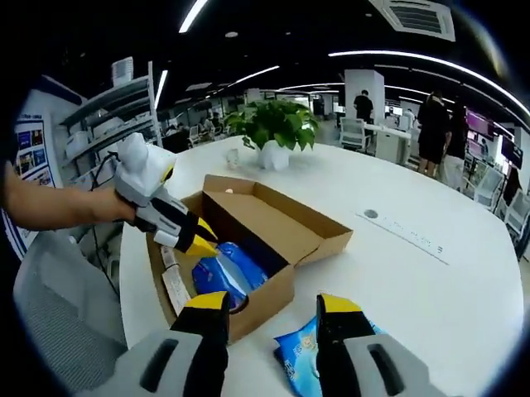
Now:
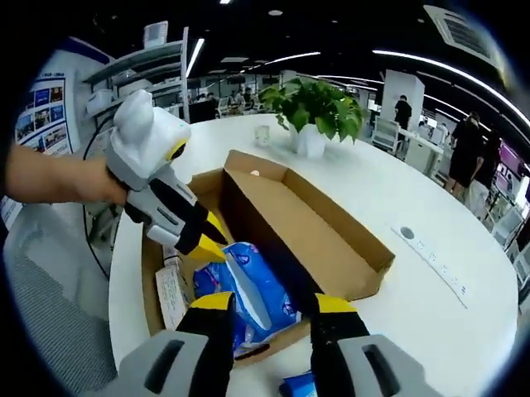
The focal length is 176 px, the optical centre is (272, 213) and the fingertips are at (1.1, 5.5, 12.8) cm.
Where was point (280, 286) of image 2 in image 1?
[258, 268]
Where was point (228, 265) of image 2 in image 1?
[216, 259]
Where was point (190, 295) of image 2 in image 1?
[191, 292]
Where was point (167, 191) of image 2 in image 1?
[164, 206]
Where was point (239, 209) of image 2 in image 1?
[220, 219]
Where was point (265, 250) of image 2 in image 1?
[244, 245]
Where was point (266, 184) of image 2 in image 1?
[239, 198]
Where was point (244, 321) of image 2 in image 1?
[234, 295]
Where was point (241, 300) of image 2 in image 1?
[229, 281]
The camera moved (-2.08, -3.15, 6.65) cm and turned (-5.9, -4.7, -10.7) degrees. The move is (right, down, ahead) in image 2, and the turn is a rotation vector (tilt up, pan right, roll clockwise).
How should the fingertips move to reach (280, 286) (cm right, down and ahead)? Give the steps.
In image 1: (258, 268)
Lens distortion: small
Without the rotation = (258, 268) rotated by (5.9, 4.7, 10.7) degrees = (265, 246)
Parallax in y = 246 - 286 = -40 px
Pixels from centre = 246 - 213 = 33 px
Depth = (focal length × move down - pixels from centre × move ahead) / parallax = (176 × (-3.15) - 33 × 6.65) / (-40) = (-554.4 - 219.45) / (-40) = -773.85 / (-40) = 19.3 cm
Right of the camera ≈ 0.9 cm
Down from the camera ≈ 8.7 cm
From the fingertips = (right, down, depth) - fingertips = (0.9, 8.7, 19.3) - (1.1, 5.5, 12.8) = (-0.2, 3.2, 6.5) cm
Is that point where the fingertips would close? no
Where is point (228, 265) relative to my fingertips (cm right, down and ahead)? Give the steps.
In image 1: (216, 259)
Lens distortion: small
Without the rotation = (216, 259) rotated by (5.9, 4.7, 10.7) degrees = (227, 230)
Parallax in y = 230 - 265 = -35 px
Pixels from centre = 230 - 213 = 17 px
Depth = (focal length × move down - pixels from centre × move ahead) / parallax = (176 × (-3.15) - 17 × 6.65) / (-35) = (-554.4 - 113.05) / (-35) = -667.45 / (-35) = 19.1 cm
Right of the camera ≈ -5.1 cm
Down from the camera ≈ 6.1 cm
From the fingertips = (right, down, depth) - fingertips = (-5.1, 6.1, 19.1) - (1.1, 5.5, 12.8) = (-6.2, 0.6, 6.3) cm
Is that point where the fingertips would close? no
